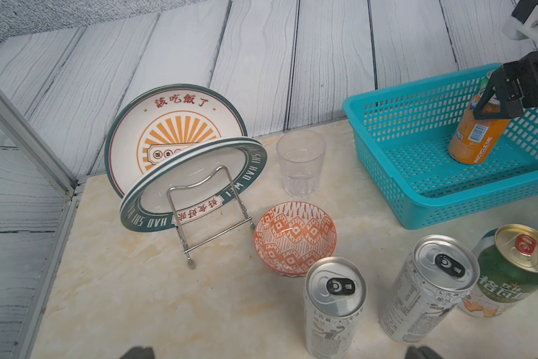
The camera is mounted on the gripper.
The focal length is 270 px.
Query: Compute the distance along the gripper's forward axis from the finger tips to the white can at (437, 279).
1) 0.864 meters 2) 0.444 meters 3) 0.117 meters 4) 0.228 meters
Result: 3) 0.117 meters
Query: Compute the distance along the gripper's forward axis from the finger tips to the patterned orange bowl at (295, 235).
1) 0.145 meters 2) 0.291 meters
Result: 2) 0.291 meters
Query: How far left/right must the TCP travel to sit in line with the white can at (437, 279)?
1) right: 0.143 meters 2) left: 0.143 meters
Result: 1) right: 0.143 meters
Query: Which direction, left or right, aligns the end effector with the patterned orange bowl at (295, 235)?
1) left 2) right
Result: 2) right
